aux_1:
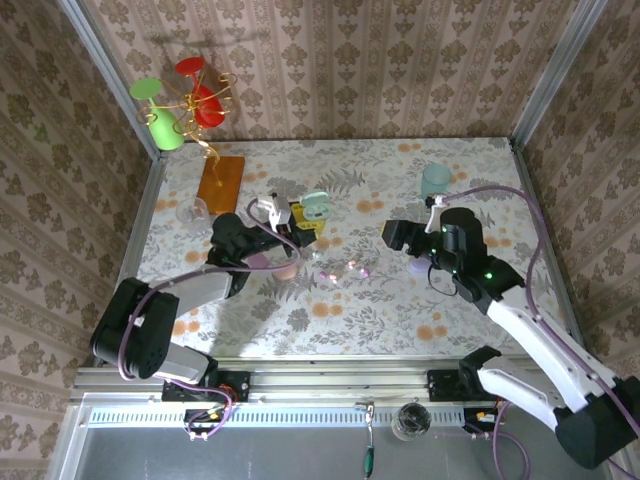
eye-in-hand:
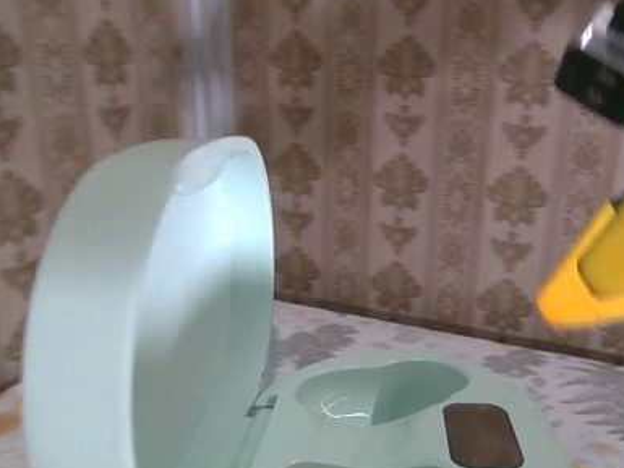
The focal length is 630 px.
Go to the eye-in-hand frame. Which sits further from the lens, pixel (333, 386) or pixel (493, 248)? Pixel (493, 248)
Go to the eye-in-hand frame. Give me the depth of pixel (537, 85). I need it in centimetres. 66.7 cm
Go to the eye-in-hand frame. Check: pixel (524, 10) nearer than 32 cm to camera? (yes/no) No
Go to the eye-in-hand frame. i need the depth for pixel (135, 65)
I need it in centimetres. 74.2 cm
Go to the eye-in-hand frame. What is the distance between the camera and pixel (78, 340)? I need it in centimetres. 4.7 cm
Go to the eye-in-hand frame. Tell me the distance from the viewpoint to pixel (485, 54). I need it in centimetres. 68.4 cm
